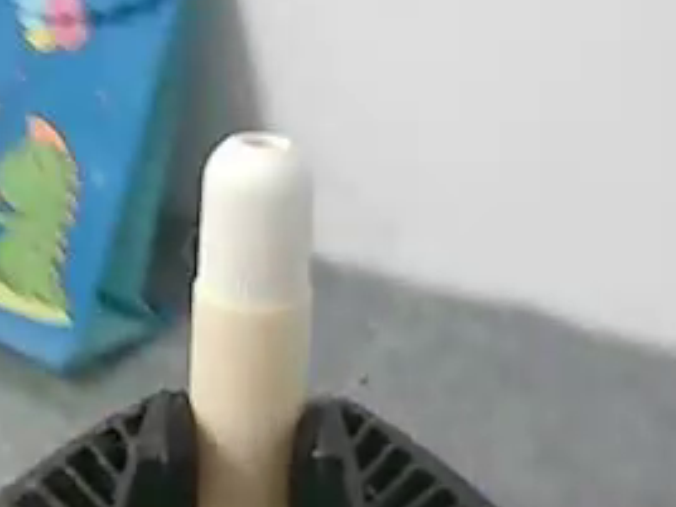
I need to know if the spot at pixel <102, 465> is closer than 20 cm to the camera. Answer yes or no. Yes.
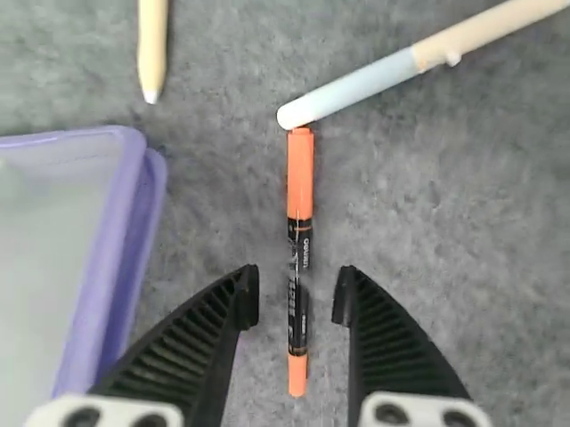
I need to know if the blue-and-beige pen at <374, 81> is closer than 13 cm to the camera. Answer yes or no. No.
